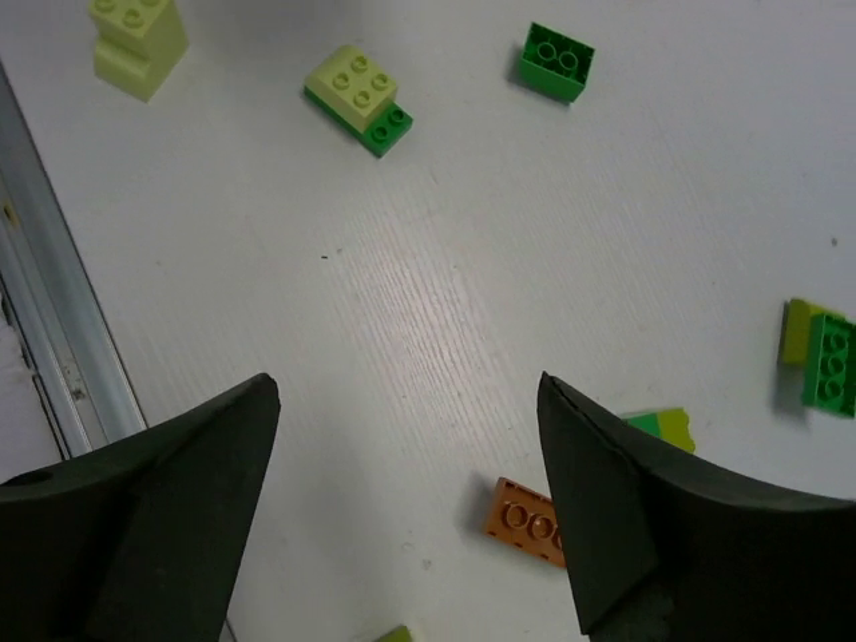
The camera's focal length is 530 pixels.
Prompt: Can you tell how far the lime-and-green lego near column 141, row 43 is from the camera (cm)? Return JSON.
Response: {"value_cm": 28.2}

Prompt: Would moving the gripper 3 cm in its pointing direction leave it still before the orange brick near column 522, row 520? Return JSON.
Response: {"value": false}

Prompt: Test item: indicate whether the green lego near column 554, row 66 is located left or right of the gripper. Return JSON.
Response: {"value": "right"}

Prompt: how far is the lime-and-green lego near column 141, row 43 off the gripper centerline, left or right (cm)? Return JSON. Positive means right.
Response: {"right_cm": -15.2}

